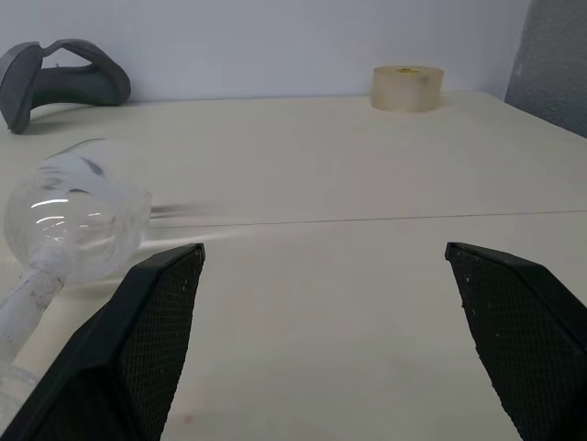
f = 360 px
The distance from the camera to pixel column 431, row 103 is 21.4 in.
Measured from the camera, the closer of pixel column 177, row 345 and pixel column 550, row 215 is pixel column 177, row 345.
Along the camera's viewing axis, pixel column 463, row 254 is 3.7 in out.
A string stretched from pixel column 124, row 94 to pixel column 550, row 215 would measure 23.0 in.
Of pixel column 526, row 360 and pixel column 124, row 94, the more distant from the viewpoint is pixel column 124, row 94.
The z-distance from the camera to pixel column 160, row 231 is 10.7 in.
